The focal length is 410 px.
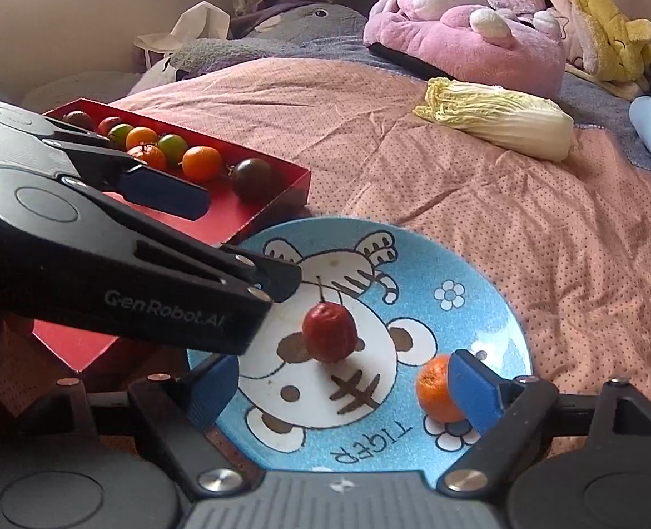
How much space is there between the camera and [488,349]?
0.833 feet

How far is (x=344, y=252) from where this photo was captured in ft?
0.996

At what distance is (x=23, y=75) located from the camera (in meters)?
0.916

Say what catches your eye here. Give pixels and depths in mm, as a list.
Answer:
- red fruit (328, 332): 227 mm
- mandarin (432, 389): 211 mm

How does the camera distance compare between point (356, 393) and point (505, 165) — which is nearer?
point (356, 393)

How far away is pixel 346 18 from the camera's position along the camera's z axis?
1279mm

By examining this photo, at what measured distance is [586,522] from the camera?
0.041 metres

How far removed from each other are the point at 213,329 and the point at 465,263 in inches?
8.64

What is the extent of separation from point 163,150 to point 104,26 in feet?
3.802

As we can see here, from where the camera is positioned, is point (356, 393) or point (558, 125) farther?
point (558, 125)

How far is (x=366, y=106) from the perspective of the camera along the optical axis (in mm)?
517

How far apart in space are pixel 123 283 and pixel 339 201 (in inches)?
11.44

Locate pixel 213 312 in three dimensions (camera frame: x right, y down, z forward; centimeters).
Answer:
(-3.0, 1.3, 11.0)

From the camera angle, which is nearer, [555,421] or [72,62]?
[555,421]

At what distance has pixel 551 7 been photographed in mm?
986

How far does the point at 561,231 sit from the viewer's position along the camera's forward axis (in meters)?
0.351

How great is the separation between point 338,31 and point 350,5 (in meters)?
0.605

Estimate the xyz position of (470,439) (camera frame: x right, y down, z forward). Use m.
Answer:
(0.079, 0.097, 0.206)
